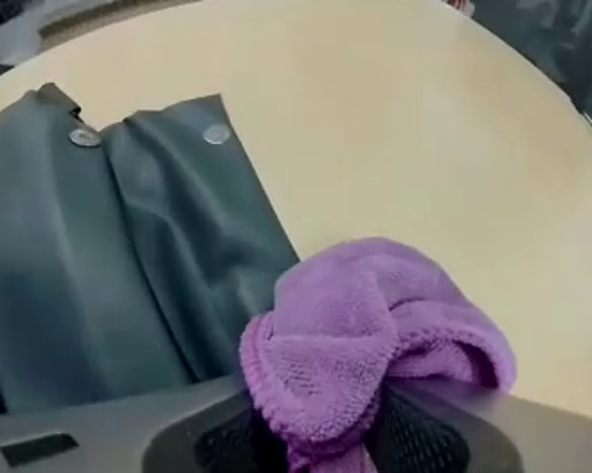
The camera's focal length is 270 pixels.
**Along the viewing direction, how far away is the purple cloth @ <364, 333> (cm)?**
8.1 centimetres, roughly.

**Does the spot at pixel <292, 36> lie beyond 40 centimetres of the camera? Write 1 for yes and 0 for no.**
0

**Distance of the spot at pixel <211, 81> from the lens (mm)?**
The depth is 228 millimetres.

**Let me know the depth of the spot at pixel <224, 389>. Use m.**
That's 0.076 metres.

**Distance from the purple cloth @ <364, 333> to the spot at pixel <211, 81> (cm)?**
24.7 centimetres or so.

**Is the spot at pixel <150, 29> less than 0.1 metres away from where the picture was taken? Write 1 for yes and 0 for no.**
0

